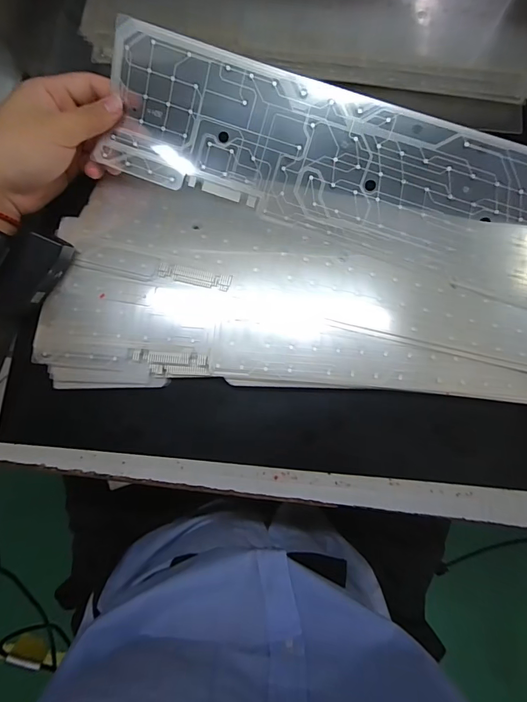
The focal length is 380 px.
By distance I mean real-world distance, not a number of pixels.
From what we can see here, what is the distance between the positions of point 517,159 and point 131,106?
0.30 metres

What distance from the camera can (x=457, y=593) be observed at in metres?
1.24

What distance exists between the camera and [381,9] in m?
0.34

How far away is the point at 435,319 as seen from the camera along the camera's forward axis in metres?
0.30

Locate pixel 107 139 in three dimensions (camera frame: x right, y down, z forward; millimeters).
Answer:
(-129, -177, 295)

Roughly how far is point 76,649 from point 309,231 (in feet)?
1.28

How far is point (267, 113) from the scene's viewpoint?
0.907 feet

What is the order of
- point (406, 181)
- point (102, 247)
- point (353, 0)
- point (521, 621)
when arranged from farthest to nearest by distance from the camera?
1. point (521, 621)
2. point (353, 0)
3. point (102, 247)
4. point (406, 181)

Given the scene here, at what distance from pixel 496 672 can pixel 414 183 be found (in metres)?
1.46

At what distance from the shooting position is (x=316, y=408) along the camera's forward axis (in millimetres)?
310

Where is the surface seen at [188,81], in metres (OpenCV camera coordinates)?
(-0.059, -0.214, 0.274)

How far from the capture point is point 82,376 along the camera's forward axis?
12.21 inches

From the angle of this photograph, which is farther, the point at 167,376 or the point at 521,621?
the point at 521,621

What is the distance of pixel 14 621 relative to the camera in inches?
24.34

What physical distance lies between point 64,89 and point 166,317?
0.19 m

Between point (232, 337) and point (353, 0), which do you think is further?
point (353, 0)

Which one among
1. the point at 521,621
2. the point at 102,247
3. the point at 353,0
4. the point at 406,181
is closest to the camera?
the point at 406,181

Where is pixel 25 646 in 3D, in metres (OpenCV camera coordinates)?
(-0.284, 0.346, 0.516)

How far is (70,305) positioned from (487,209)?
34.0 centimetres

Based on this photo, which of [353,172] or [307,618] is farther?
[307,618]

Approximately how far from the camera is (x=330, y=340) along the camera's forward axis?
0.30 meters

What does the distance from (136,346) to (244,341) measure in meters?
0.09

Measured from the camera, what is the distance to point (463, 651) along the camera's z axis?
1231 millimetres
